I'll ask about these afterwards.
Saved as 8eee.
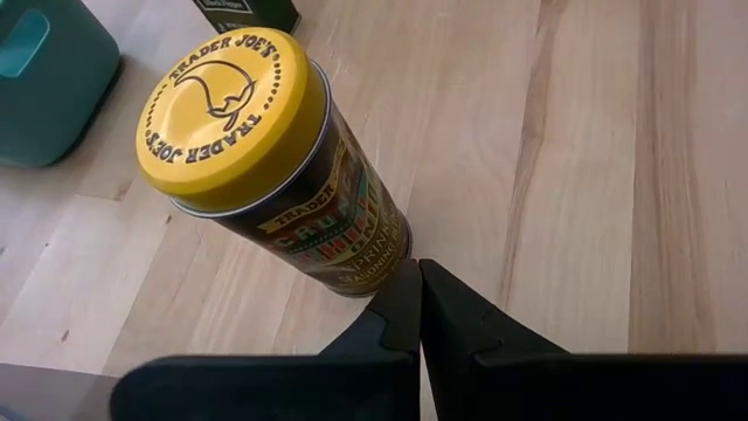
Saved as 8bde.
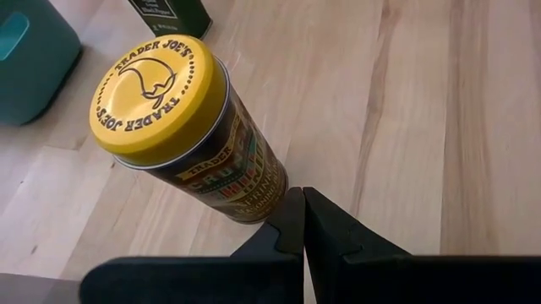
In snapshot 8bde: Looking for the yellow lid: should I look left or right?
Left
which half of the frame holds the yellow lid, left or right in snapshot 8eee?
Left
